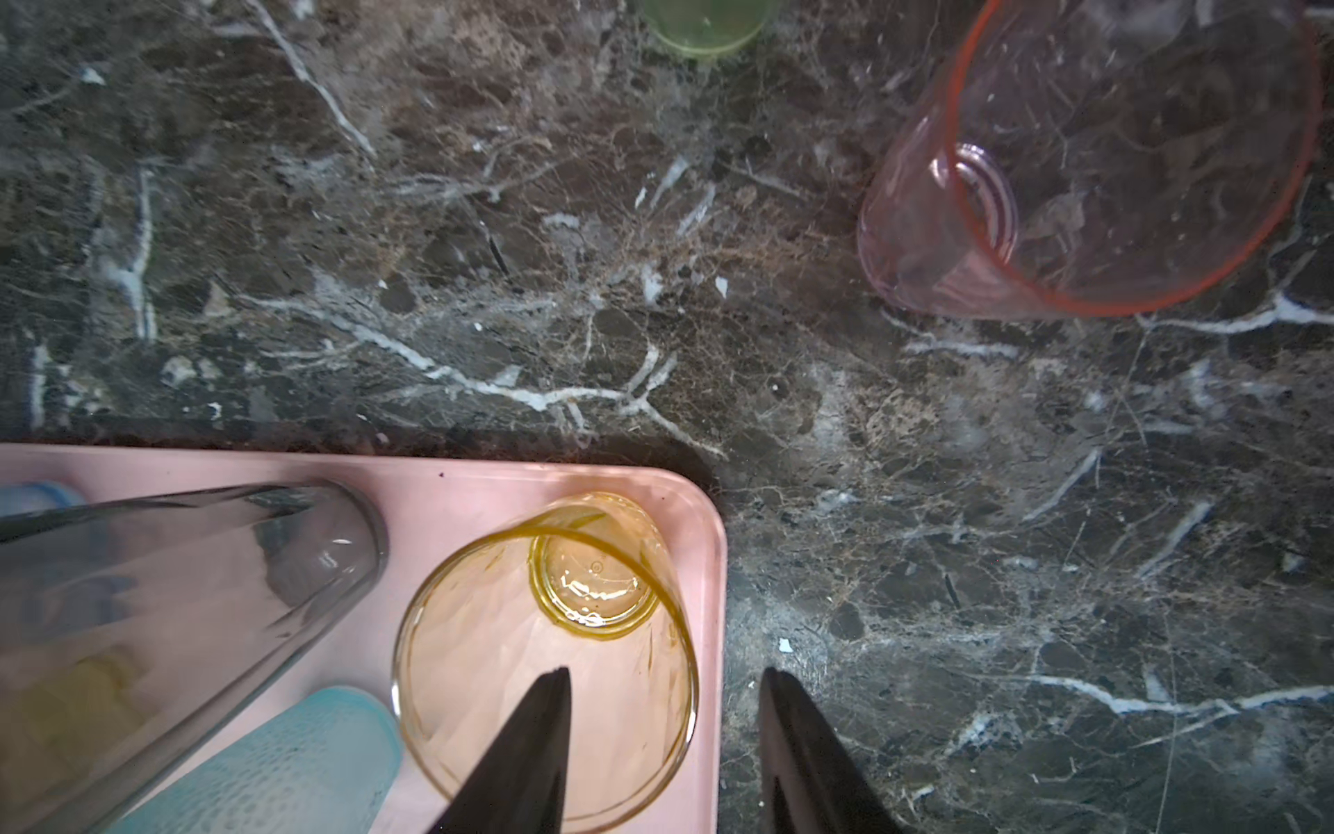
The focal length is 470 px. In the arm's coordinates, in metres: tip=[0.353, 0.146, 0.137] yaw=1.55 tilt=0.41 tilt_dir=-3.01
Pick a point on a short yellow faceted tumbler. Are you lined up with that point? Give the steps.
Short yellow faceted tumbler: at (563, 592)
Going straight down, the gripper lands at: (673, 532)
Offset right in the picture: about -0.050 m
Offset up in the picture: about -0.026 m
Picture right, in the arm's axes = (cos(yaw), sin(yaw)) = (cos(1.55), sin(1.55)) = (0.021, 1.000)
Picture up, in the arm's axes = (-sin(yaw), cos(yaw)) = (-1.000, 0.021)
Move = offset right * picture right + offset up * picture up = -0.050 * (0.021, 1.000) + (-0.026) * (-1.000, 0.021) = (0.025, -0.051) m
Goal = tip + move = (0.353, 0.146) + (0.025, -0.051) = (0.378, 0.095) m
Length of the move = sqrt(0.025^2 + (-0.051)^2) = 0.057 m
Lined up (within 0.02 m)? 0.057 >= 0.02, so no
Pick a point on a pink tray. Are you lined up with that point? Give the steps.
Pink tray: at (442, 502)
Going straight down, the gripper lands at: (673, 532)
Offset right in the picture: about -0.106 m
Offset up in the picture: about 0.012 m
Picture right, in the arm's axes = (cos(yaw), sin(yaw)) = (cos(1.55), sin(1.55)) = (0.021, 1.000)
Picture up, in the arm's axes = (-sin(yaw), cos(yaw)) = (-1.000, 0.021)
Move = offset right * picture right + offset up * picture up = -0.106 * (0.021, 1.000) + 0.012 * (-1.000, 0.021) = (-0.014, -0.106) m
Goal = tip + move = (0.353, 0.146) + (-0.014, -0.106) = (0.339, 0.040) m
Length of the move = sqrt((-0.014)^2 + (-0.106)^2) = 0.107 m
Lined up (within 0.02 m)? 0.107 >= 0.02, so no
